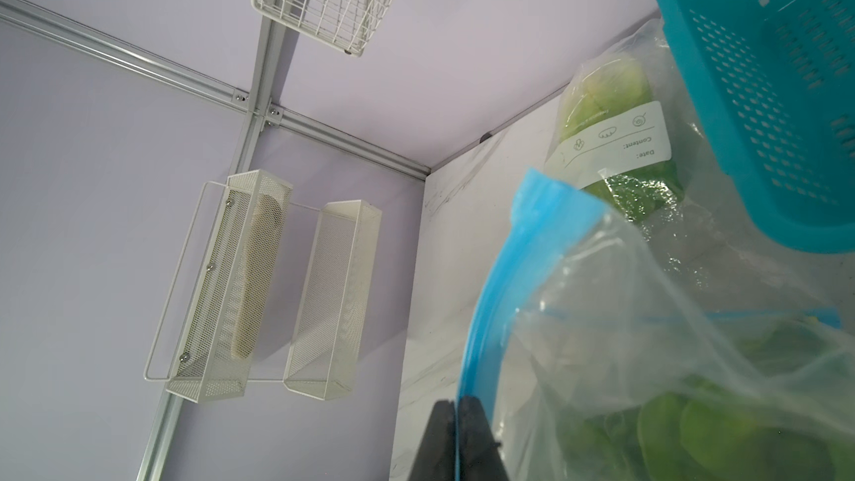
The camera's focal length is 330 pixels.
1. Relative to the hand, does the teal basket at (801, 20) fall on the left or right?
right
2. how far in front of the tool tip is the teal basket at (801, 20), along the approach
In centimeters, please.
26.9 cm
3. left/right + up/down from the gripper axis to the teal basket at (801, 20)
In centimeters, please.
right: 29.7 cm / up: 10.9 cm
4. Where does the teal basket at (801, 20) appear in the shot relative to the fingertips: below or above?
above
